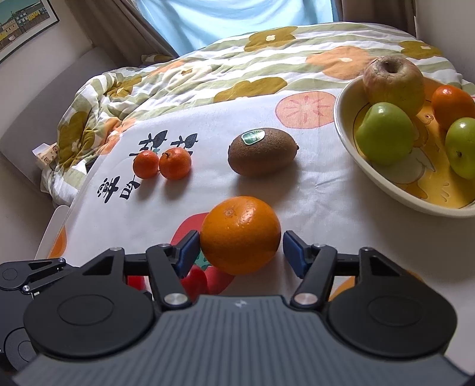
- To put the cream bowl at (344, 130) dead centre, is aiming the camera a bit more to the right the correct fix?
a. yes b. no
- a
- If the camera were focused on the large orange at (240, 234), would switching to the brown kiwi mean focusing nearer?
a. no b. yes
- a
